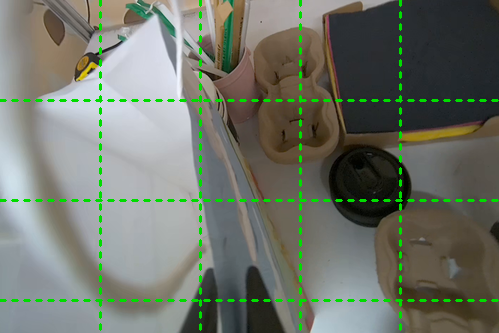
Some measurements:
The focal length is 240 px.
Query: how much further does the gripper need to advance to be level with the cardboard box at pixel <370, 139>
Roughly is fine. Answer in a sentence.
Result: The along-axis distance from the fingertips to the cardboard box at pixel <370, 139> works out to 22 cm.
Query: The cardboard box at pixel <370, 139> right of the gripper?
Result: yes
